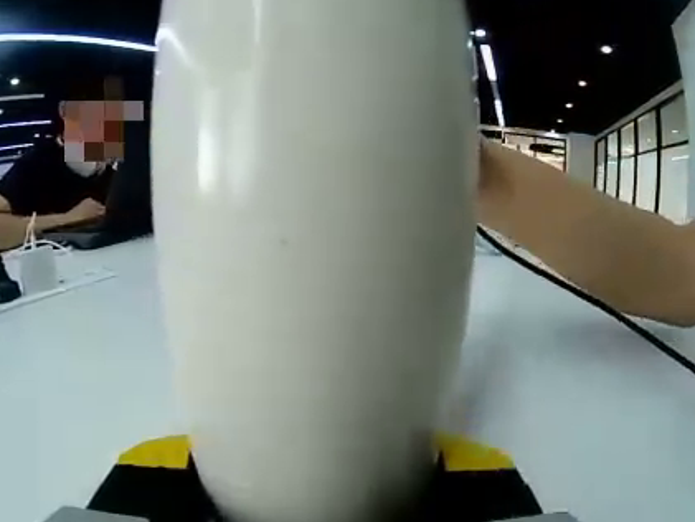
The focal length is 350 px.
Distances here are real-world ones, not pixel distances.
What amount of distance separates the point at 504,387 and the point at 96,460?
0.172 m

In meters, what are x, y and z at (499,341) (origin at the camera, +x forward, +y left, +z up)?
(0.195, -0.093, -0.048)

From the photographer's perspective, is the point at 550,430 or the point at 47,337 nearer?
the point at 550,430

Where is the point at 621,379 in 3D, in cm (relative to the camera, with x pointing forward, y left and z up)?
(13.1, -14.2, -5.9)

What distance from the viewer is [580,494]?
72 mm

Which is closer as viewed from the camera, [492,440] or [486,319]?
[492,440]

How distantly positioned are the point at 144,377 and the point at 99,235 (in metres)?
0.480

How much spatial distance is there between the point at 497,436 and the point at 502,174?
0.400 ft

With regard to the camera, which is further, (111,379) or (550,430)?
(111,379)

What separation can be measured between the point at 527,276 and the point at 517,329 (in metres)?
0.167

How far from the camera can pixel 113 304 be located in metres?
0.227

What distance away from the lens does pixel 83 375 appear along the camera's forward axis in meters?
0.132

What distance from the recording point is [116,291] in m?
0.259

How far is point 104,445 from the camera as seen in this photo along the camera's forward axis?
9.1 centimetres

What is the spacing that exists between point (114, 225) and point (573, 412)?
667 mm

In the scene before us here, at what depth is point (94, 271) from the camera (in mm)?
318

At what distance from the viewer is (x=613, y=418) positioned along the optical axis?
0.338ft

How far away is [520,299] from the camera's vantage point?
0.272 m

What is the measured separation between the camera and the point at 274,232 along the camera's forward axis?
0.158 ft

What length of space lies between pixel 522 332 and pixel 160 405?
0.209 m

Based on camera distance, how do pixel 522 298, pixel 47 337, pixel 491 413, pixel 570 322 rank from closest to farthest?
pixel 491 413
pixel 47 337
pixel 570 322
pixel 522 298

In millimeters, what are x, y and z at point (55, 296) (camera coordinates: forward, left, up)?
(238, 268, -30)

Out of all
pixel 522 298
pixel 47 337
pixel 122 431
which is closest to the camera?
pixel 122 431
